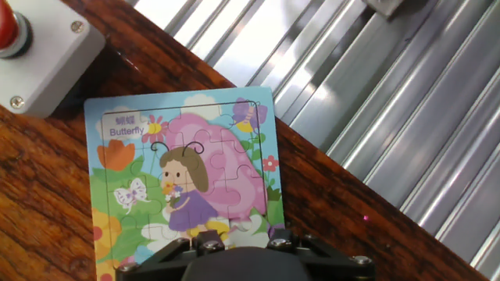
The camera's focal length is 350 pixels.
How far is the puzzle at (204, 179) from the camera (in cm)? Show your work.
Real size ≈ 14.7 cm
Opposite edges: (91, 189), (279, 174)
Size in pixels = sqrt((279 - 91)^2 + (189 - 174)^2) = 189 px
Distance = focal length * real size / size in pixels = 350 * 14.7 / 189 = 27.2 cm
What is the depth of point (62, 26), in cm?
21.5
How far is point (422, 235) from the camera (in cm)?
29.5
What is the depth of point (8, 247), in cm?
27.0
